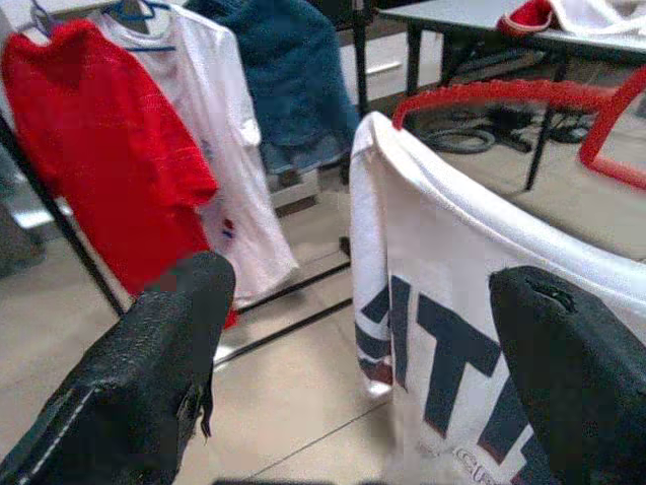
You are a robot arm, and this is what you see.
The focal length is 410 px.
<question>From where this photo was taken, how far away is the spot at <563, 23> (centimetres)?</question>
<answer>The camera is 60.8 cm from the spot at <563, 23>.</answer>
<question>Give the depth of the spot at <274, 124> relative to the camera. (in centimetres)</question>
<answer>Around 76.5 cm.</answer>
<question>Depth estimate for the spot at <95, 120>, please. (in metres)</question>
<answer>The depth is 0.629 m.</answer>
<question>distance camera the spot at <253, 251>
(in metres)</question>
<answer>The spot at <253, 251> sits about 0.808 m away.</answer>
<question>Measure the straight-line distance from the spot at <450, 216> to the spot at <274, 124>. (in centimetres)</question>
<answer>56.3 cm</answer>
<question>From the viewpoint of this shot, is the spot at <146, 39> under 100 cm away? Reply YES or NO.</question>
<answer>YES</answer>
